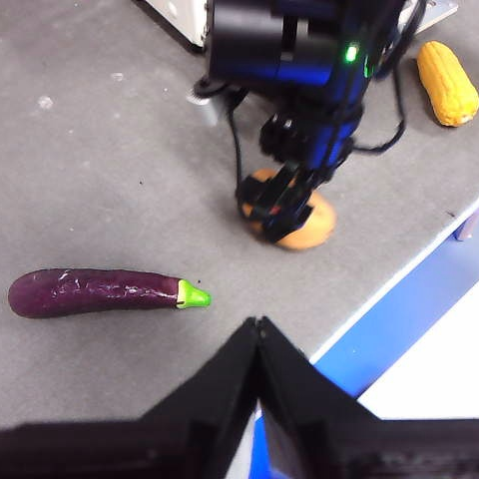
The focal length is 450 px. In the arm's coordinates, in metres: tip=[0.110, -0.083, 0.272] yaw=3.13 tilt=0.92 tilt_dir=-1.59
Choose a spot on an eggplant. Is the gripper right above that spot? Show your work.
Eggplant: pixel (44, 293)
Where the gripper would land: (258, 466)
Offset right in the image: about -0.176 m
Offset up in the image: about 0.125 m
Image right, in the arm's axes = (cos(yaw), sin(yaw)) = (cos(3.13), sin(3.13)) = (-1.000, 0.012)
Image up, in the arm's axes = (-sin(yaw), cos(yaw)) = (-0.012, -1.000)
Move = offset right * image right + offset up * image up = -0.176 * (-1.000, 0.012) + 0.125 * (-0.012, -1.000) = (0.174, -0.127) m
Target = tip + move = (0.110, -0.083) + (0.174, -0.127) = (0.284, -0.210) m
Distance to move = sqrt(0.174^2 + (-0.127)^2) = 0.215 m
Lined up (within 0.02 m)? 0.215 >= 0.02, so no
